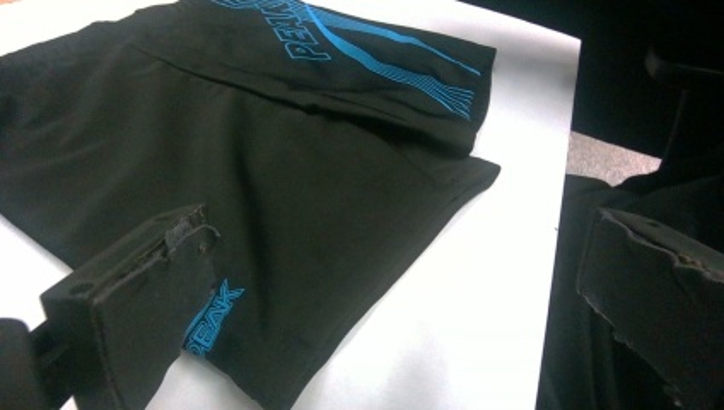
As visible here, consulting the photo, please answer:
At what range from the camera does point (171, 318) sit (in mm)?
72

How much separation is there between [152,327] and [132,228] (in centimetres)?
13.8

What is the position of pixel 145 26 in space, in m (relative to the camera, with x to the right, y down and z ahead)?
(-0.191, -0.158, 0.325)

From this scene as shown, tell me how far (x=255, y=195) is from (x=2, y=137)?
15.1 centimetres

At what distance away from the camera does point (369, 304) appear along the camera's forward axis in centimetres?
17.4

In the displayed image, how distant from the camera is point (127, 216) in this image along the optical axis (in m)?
0.185

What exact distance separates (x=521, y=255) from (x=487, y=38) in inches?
13.26

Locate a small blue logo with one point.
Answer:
(210, 311)

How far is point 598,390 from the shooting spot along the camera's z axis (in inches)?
6.97

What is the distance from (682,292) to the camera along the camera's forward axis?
0.206 ft

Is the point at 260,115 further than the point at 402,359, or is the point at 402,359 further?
the point at 260,115

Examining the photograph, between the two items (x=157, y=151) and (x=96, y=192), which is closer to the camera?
(x=96, y=192)

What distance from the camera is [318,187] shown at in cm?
21.9

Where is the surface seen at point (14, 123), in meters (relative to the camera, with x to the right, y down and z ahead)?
(-0.208, -0.049, 0.221)

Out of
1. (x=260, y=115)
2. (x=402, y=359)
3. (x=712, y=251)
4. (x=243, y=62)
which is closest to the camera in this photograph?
(x=712, y=251)

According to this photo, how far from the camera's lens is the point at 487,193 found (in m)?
0.247

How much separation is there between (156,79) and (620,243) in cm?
30.1

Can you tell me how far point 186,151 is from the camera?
22.4 cm
